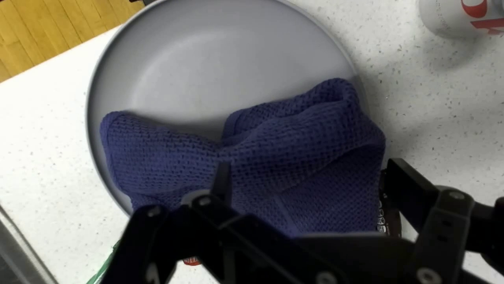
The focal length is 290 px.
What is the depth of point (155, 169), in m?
0.220
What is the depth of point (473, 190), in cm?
28.6
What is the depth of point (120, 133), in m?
0.243
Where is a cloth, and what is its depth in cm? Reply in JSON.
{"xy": [301, 144], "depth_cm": 17.9}
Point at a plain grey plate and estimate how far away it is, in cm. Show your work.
Pixel: (203, 58)
Edge pixels: (87, 132), (324, 28)
Apparent size = sqrt((324 - 87)**2 + (132 - 28)**2) = 259 px
Physical size ~ 23.6 cm
Distance = focal length * physical size / apparent size = 290 * 23.6 / 259 = 26.4 cm
